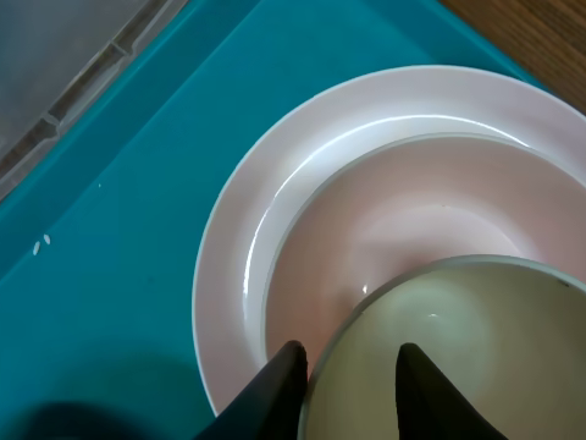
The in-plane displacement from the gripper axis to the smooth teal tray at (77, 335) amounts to 4.8 inches left and 2.0 inches down.
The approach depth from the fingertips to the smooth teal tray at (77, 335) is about 2.6 inches.
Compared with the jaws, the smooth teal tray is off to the left.
